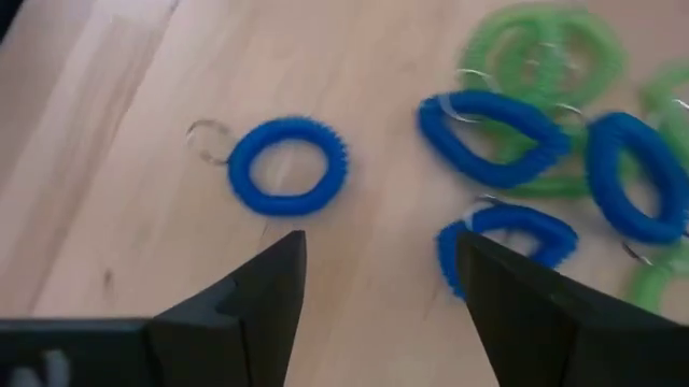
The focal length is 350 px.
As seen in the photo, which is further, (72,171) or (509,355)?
(72,171)

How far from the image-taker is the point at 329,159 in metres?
0.162

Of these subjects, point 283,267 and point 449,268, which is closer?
point 283,267

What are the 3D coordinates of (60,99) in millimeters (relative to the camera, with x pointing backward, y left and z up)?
(-185, 151, 50)

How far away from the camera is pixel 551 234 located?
148 millimetres

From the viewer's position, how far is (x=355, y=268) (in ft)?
0.518

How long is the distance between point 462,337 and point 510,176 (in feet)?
0.234

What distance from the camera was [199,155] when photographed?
6.80 inches

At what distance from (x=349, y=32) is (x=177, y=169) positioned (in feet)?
0.361

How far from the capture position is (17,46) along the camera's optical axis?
0.193 metres

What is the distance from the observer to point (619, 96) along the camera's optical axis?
160mm

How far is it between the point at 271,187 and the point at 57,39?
0.151 meters

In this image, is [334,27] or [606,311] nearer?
[606,311]

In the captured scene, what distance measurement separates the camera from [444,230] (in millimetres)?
156

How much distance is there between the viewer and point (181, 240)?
0.546ft

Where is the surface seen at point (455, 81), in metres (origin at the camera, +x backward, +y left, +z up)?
(-0.168, -0.054, 0.054)

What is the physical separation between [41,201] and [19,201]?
12 millimetres
